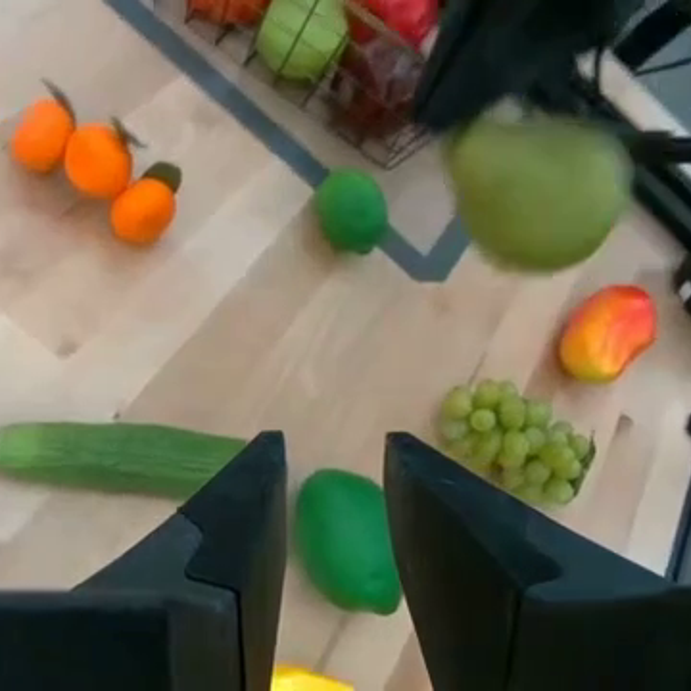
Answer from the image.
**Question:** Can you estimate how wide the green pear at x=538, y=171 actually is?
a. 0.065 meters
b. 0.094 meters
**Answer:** a.

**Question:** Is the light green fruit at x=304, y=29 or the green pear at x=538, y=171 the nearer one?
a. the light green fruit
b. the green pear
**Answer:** b.

